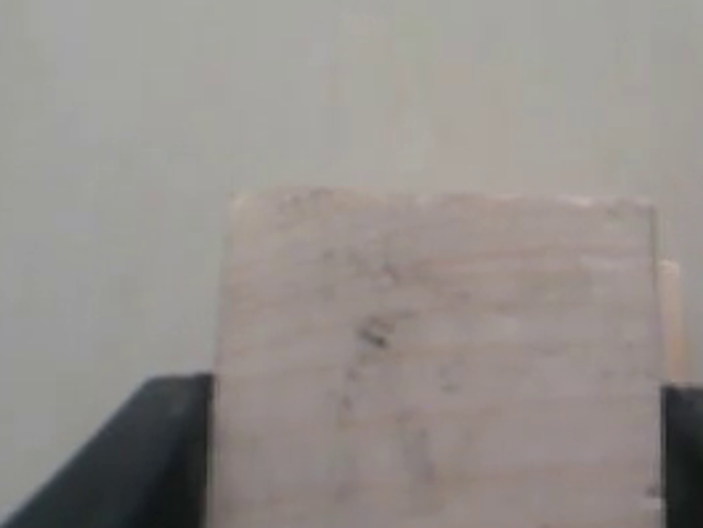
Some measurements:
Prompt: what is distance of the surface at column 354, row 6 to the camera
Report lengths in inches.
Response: 14.9 inches

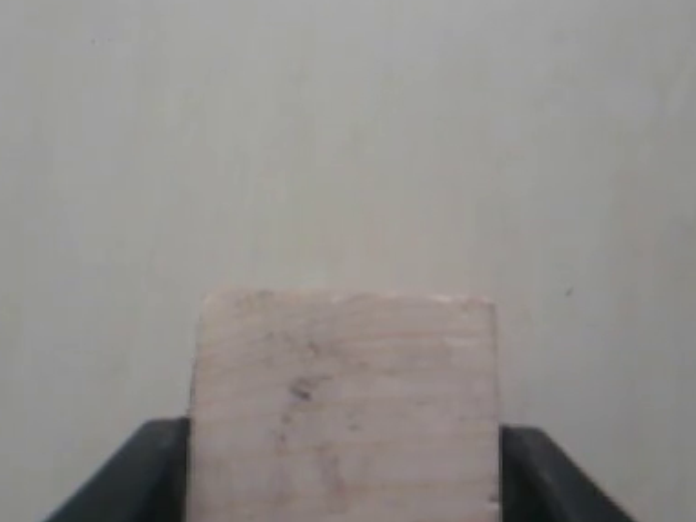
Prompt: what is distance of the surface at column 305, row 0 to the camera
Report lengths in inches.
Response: 15.9 inches

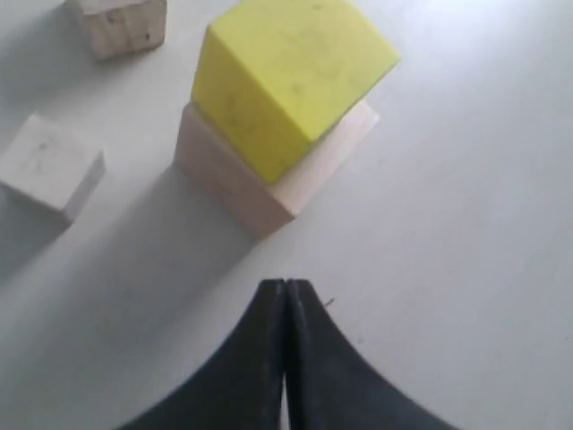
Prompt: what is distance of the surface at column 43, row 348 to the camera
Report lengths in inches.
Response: 9.7 inches

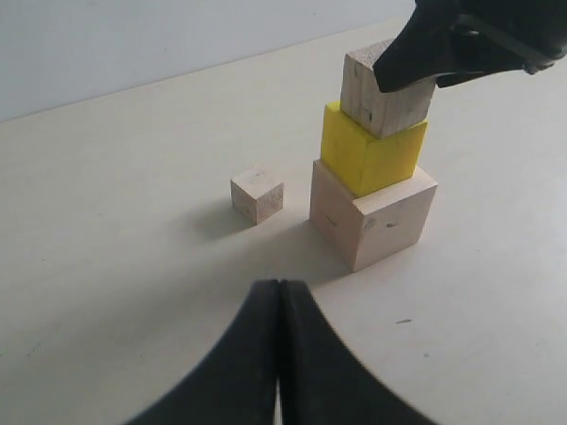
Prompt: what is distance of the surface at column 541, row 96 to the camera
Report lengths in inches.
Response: 25.5 inches

